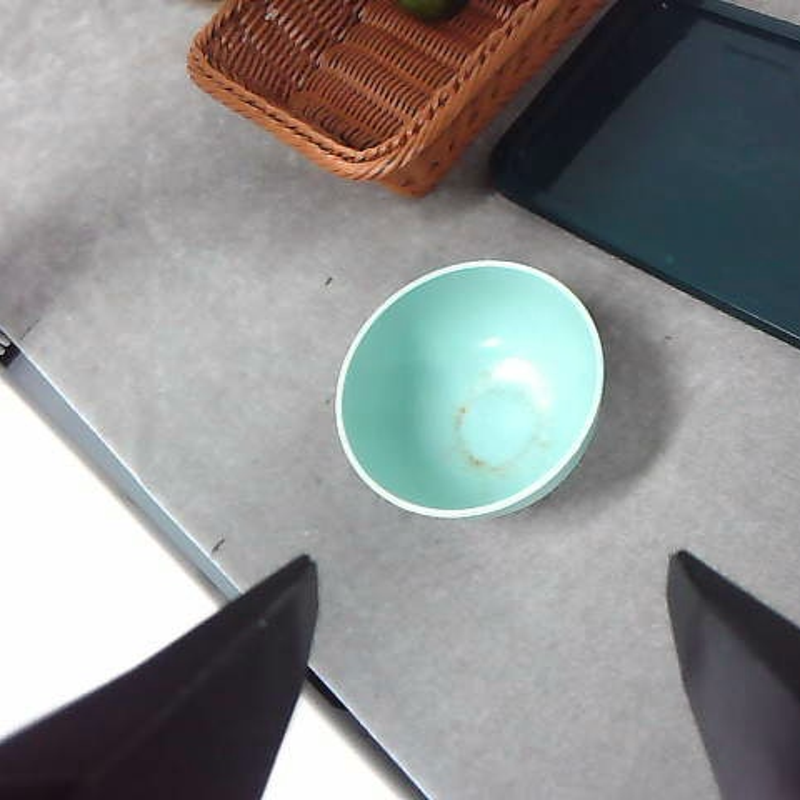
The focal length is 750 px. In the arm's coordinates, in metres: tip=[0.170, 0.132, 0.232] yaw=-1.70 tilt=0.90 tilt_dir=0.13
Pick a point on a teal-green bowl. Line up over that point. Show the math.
Teal-green bowl: at (472, 379)
Going straight down, the gripper lands at: (650, 707)
Gap right in the image ≈ -0.074 m
Gap up in the image ≈ 0.155 m
Image right, in the arm's axes = (cos(yaw), sin(yaw)) = (cos(-1.70), sin(-1.70)) = (-0.129, -0.992)
Image up, in the arm's axes = (-sin(yaw), cos(yaw)) = (0.992, -0.129)
Move = gap right * image right + gap up * image up = -0.074 * (-0.129, -0.992) + 0.155 * (0.992, -0.129) = (0.163, 0.053) m
Target = tip + move = (0.170, 0.132) + (0.163, 0.053) = (0.333, 0.185) m
Distance to move = sqrt(0.163^2 + 0.053^2) = 0.171 m
Lined up before the move (within 0.02 m)? 0.171 >= 0.02, so no
